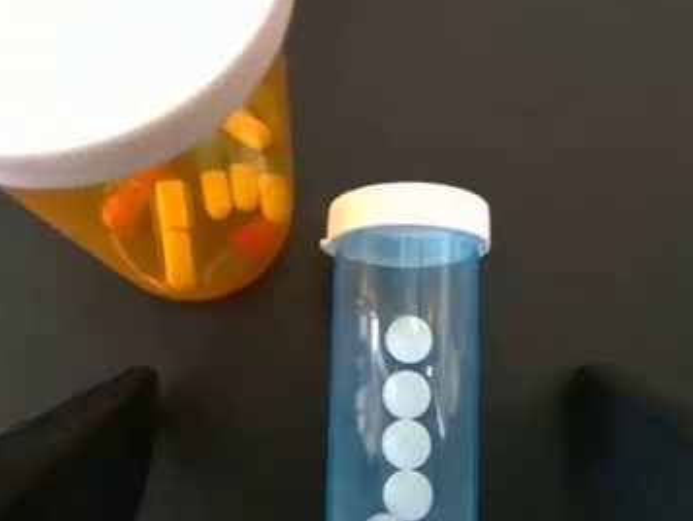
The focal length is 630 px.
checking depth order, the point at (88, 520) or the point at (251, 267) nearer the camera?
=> the point at (88, 520)
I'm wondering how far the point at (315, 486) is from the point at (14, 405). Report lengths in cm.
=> 5.5 centimeters
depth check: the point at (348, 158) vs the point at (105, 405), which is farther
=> the point at (348, 158)
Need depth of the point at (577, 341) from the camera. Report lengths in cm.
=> 11.1 centimeters
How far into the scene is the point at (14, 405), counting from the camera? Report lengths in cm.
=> 10.6 centimeters
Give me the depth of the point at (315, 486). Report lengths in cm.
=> 10.4 centimeters
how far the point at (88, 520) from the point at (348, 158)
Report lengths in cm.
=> 7.5 centimeters
